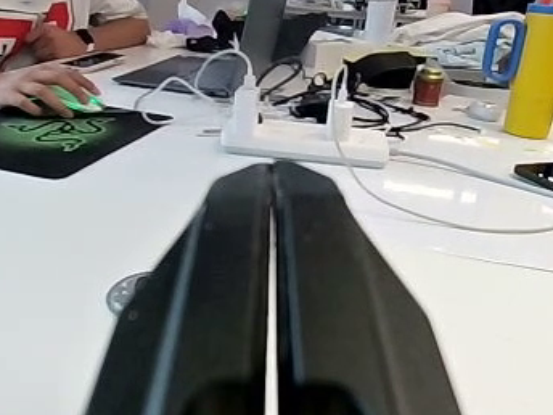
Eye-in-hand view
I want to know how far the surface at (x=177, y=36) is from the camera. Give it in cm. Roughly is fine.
137
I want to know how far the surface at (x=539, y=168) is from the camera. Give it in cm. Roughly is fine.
63
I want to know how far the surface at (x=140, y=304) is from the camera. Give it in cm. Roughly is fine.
7
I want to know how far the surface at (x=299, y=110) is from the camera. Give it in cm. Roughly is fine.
78
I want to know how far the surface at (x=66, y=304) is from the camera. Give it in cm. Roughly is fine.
33
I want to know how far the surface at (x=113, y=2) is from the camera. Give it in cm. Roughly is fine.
128
